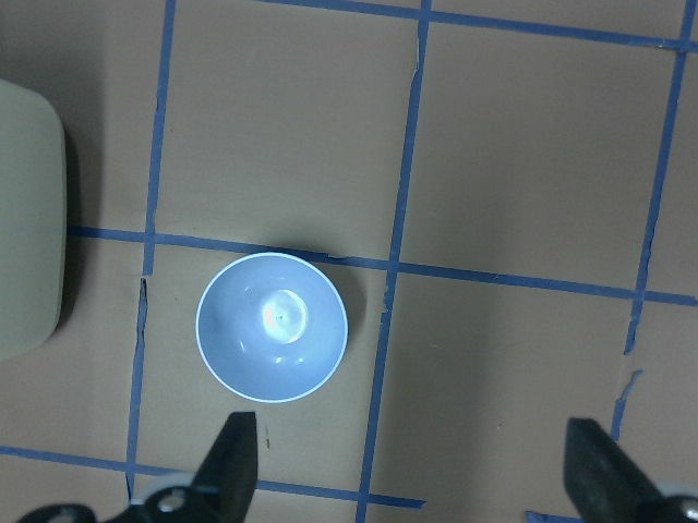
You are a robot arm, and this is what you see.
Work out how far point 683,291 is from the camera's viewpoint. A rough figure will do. It's 49 cm away.
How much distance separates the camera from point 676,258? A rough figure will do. Around 48 cm.
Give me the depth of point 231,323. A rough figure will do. I'd say 48 cm.
